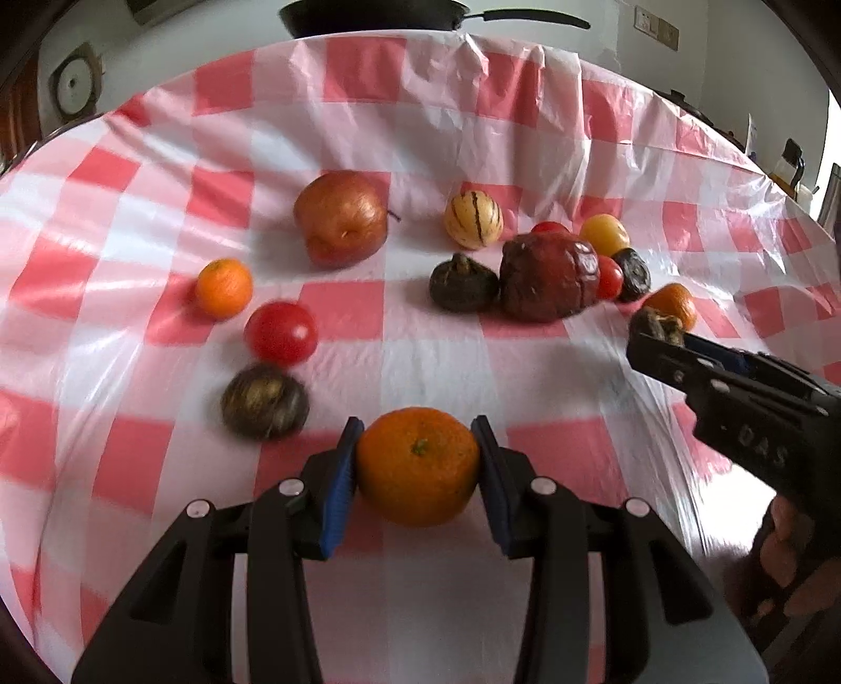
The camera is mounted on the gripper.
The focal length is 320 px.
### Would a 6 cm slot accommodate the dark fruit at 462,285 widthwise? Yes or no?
Yes.

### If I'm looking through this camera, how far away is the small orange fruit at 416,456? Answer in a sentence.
The depth at the small orange fruit at 416,456 is 9.2 cm.

